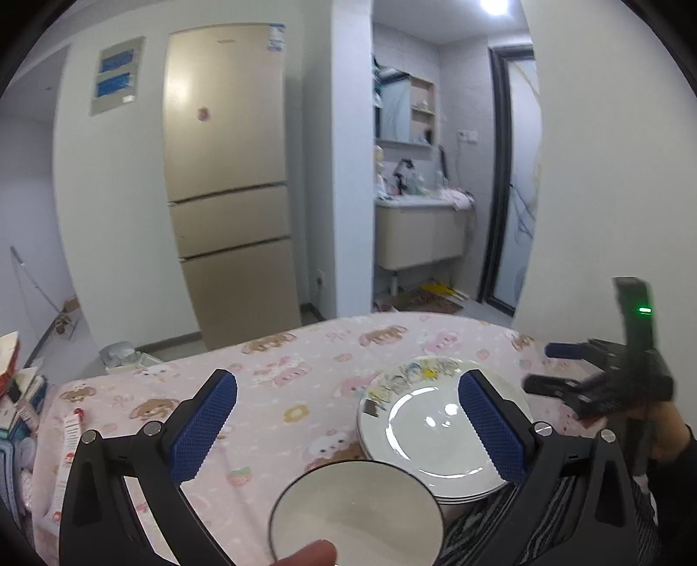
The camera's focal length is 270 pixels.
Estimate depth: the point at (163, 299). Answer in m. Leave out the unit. 1.448
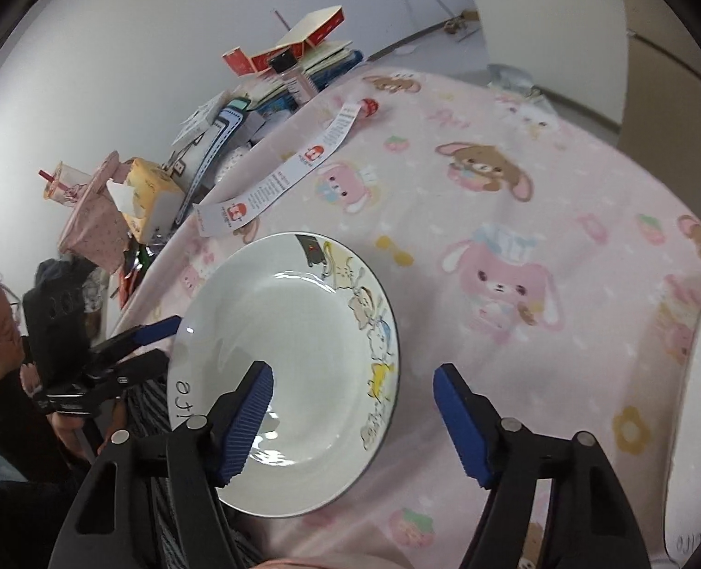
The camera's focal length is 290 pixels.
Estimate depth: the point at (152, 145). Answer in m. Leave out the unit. 1.357
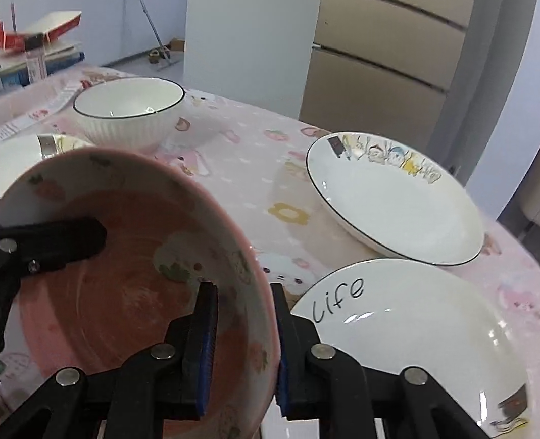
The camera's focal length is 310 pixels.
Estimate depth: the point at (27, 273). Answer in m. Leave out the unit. 0.083
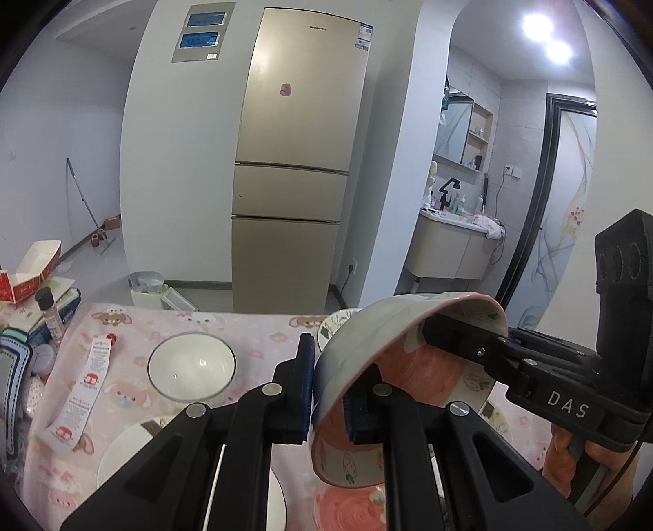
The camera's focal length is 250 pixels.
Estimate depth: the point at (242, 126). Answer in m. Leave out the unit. 0.895
